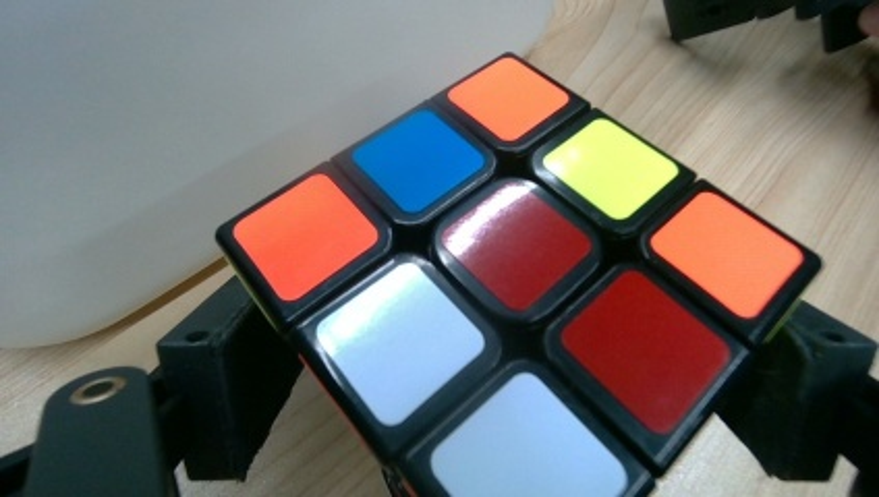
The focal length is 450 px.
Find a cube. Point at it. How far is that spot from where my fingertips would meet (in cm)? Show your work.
Where the fingertips would meet: pixel (477, 278), depth ≈ 11.4 cm
Cube: pixel (519, 272), depth ≈ 5.0 cm
Forward = object depth − fingertip depth = 5.0 − 11.4 = -6.4 cm
Right of the fingertips ≈ -0.1 cm
Down from the fingertips ≈ -0.5 cm
Straight-line distance = √(forward² + right² + down²) = √((-6.4)² + (-0.1)² + (-0.5)²) = 6.4 cm
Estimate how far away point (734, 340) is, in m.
0.05
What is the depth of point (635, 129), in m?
0.20
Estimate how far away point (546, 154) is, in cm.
5.8
